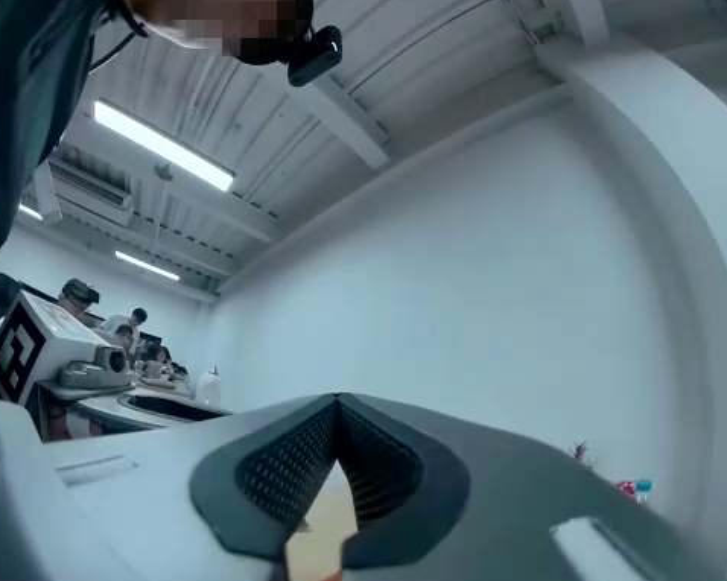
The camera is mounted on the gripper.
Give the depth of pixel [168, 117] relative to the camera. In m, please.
1.29
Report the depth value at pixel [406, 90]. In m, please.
1.30
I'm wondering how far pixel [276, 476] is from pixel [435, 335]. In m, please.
1.11
